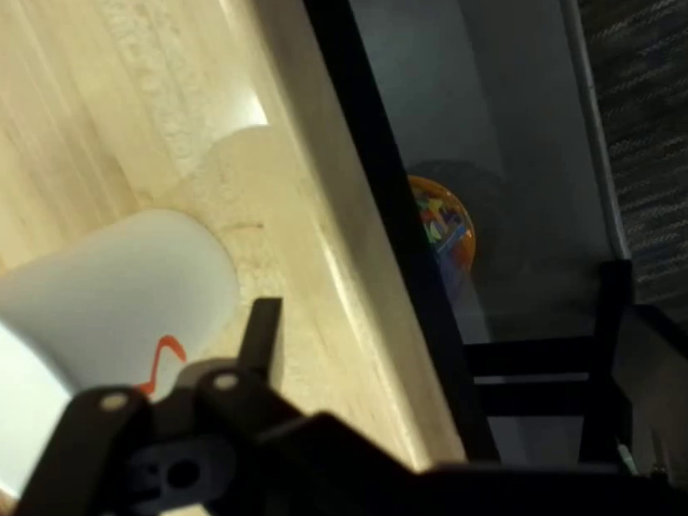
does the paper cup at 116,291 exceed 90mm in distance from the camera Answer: yes
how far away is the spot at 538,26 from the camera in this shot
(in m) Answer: I'd say 1.041m.
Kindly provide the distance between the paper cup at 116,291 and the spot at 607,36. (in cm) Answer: Close to 103.3cm.
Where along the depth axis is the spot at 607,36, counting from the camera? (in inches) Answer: 39.6in from the camera.
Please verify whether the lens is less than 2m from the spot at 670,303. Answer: yes
